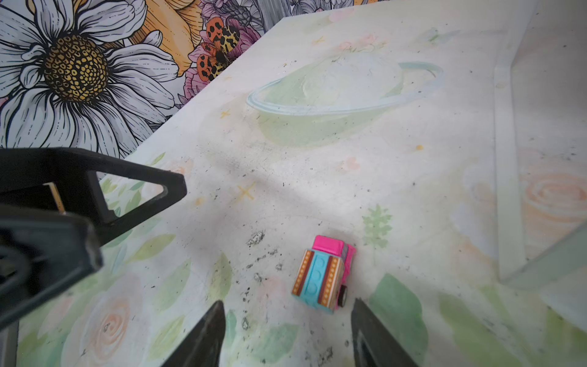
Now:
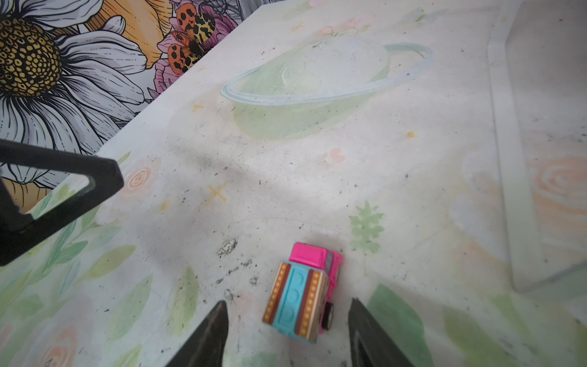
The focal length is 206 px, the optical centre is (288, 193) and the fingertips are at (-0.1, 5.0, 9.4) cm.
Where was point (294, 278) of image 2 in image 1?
[317, 262]
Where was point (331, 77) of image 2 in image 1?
[349, 91]
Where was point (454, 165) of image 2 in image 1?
[456, 176]
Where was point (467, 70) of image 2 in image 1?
[474, 90]
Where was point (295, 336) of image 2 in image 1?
[317, 306]
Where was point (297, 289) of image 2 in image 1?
[319, 270]
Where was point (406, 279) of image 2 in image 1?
[409, 270]
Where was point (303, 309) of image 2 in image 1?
[324, 285]
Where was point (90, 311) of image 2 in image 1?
[139, 287]
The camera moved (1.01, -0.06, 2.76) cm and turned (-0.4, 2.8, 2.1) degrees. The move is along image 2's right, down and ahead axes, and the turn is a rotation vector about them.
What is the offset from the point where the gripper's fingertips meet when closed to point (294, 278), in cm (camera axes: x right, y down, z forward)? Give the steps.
Match in image 1: (317, 262)
Lens distortion: small
With the camera's turn undone = (317, 262) rotated by (0.4, -2.8, -2.1) degrees = (309, 259)
Parallax in y = 259 - 278 = -19 px
Pixels from centre = 259 - 193 = 66 px
Depth = (focal length * move down - pixels from centre * move ahead) / parallax = (206 * (-0.06) - 66 * 2.76) / (-19) = (-12.36 - 182.16) / (-19) = -194.52 / (-19) = 10.2 cm
Right of the camera: about 0.3 cm
Down from the camera: about 3.9 cm
From the fingertips = (right, down, depth) - fingertips = (0.3, 3.9, 10.2) - (-0.1, 5.0, 9.4) = (0.4, -1.1, 0.8) cm
Would the fingertips close on that exact spot? maybe
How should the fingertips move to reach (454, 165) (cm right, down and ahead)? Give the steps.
Match in image 1: (456, 176)
Lens distortion: small
With the camera's turn undone = (456, 176) rotated by (0.4, -2.8, -2.1) degrees = (439, 169)
Parallax in x = 439 - 454 = -15 px
Pixels from centre = 439 - 288 = 151 px
Depth = (focal length * move right - pixels from centre * move ahead) / parallax = (206 * 1.01 - 151 * 2.76) / (-15) = (208.06 - 416.76) / (-15) = -208.7 / (-15) = 13.9 cm
Right of the camera = (x - centre x) * depth / focal length = (454 - 288) * 13.9 / 206 = 11.2 cm
Down from the camera = (y - centre y) * depth / focal length = (165 - 193) * 13.9 / 206 = -1.9 cm
From the fingertips = (right, down, depth) - fingertips = (11.2, -1.9, 13.9) - (-0.1, 5.0, 9.4) = (11.3, -6.9, 4.5) cm
Would the fingertips close on that exact spot? no
